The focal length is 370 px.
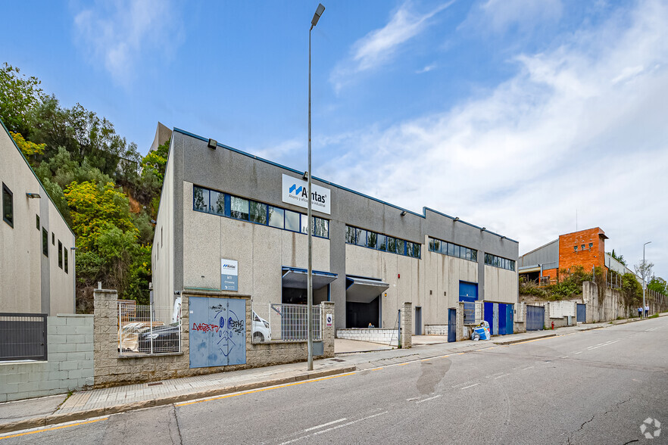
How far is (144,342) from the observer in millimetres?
9625

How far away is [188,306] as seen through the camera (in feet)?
33.8

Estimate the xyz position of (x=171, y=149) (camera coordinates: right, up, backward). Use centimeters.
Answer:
(-760, 342, -1725)

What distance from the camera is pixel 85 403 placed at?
757 centimetres

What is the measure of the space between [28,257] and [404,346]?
1648cm

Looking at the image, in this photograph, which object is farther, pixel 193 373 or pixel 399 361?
pixel 399 361

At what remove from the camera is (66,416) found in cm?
680

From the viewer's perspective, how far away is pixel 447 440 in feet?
17.8

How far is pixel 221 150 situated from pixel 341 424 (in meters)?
14.8

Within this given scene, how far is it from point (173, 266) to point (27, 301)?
5666 mm

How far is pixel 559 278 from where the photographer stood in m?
50.1

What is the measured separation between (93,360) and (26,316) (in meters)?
1.73

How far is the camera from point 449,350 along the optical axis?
16.5 meters

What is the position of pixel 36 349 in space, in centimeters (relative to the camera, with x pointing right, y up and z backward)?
(-662, -283, -821)

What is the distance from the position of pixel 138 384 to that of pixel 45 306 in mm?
12980

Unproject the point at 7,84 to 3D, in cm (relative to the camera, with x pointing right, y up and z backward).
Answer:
(-3976, 1685, -4494)

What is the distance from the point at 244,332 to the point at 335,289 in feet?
38.0

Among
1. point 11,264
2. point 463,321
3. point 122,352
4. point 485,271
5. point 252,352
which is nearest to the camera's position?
point 122,352

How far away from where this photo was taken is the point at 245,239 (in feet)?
60.5

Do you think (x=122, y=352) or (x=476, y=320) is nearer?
(x=122, y=352)

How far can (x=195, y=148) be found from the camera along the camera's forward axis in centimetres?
1719

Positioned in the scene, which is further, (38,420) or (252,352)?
(252,352)

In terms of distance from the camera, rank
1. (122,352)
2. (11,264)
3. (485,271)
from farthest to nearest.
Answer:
1. (485,271)
2. (11,264)
3. (122,352)
